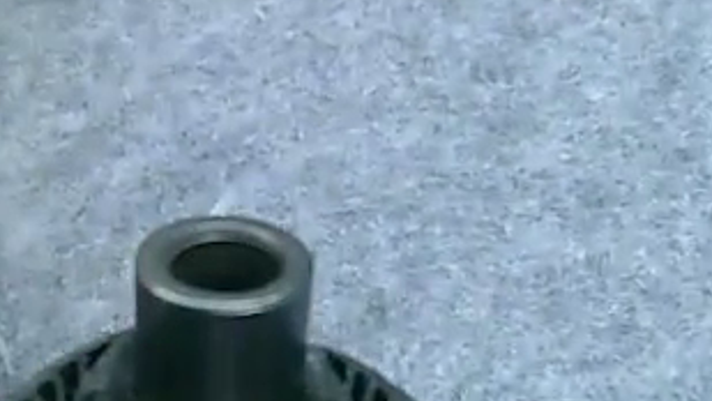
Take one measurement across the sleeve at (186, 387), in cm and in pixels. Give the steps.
True size ≈ 2.1 cm
Edge pixels: (119, 385), (304, 392)
Size in the image = √((304 − 119)² + (392 − 385)²) = 185 px
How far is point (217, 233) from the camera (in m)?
0.117
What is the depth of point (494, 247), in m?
0.215
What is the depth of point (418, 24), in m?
0.235
